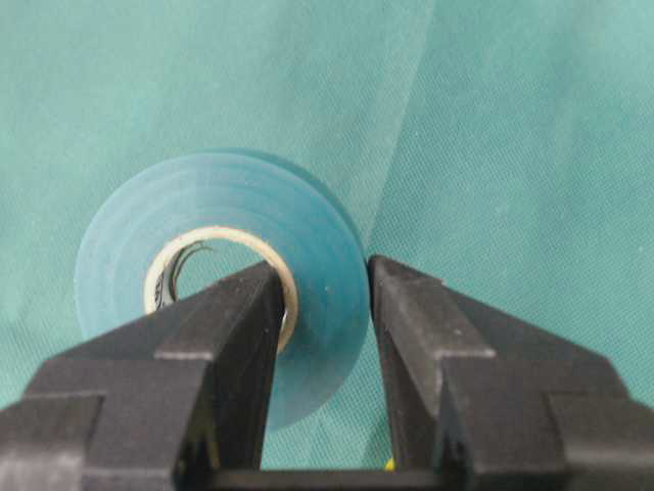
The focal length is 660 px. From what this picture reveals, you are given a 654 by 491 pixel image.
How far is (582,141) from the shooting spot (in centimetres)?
25.0

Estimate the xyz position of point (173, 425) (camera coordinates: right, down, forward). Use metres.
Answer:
(-0.018, 0.020, 0.079)

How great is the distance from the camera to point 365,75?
0.819 ft

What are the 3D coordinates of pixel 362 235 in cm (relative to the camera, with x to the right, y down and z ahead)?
(1.4, -0.7, 23.9)

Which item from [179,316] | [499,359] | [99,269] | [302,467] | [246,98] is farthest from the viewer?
[246,98]

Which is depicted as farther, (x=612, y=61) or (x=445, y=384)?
(x=612, y=61)

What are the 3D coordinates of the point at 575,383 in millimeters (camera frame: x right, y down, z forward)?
(31, 16, 81)

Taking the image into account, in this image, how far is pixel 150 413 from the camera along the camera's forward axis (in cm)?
7.9

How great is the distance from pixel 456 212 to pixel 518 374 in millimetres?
164

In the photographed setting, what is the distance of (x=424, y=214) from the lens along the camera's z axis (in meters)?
0.241

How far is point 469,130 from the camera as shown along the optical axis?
248 mm

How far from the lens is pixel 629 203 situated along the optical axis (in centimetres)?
24.7

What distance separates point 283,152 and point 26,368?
0.115 m

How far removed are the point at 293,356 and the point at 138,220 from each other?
0.048 meters

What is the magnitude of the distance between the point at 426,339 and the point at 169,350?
38 millimetres

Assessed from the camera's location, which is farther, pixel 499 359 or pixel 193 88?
pixel 193 88

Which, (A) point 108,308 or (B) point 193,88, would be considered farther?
(B) point 193,88

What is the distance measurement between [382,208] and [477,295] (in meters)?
0.046

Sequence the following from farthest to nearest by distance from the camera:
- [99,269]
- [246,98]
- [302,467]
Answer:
[246,98], [302,467], [99,269]

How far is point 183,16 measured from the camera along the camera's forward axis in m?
0.249

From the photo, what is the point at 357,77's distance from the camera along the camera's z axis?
0.249 metres

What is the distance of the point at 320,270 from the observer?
0.159 meters

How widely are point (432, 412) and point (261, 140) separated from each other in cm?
16.1
